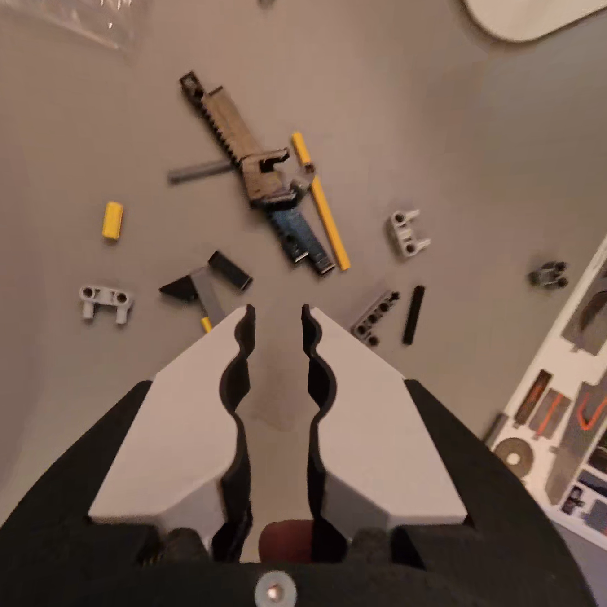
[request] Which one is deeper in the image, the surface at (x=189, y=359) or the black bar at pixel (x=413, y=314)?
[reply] The black bar at pixel (x=413, y=314).
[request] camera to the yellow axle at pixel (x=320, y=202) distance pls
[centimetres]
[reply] 18.8 cm.
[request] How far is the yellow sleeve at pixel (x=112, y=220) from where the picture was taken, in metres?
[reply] 0.173 m.
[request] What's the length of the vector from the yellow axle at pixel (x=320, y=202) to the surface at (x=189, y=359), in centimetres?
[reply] 11.8 cm.
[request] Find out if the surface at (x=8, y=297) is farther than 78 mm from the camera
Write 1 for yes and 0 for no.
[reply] 1
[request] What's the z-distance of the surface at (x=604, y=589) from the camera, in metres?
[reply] 0.198 m.
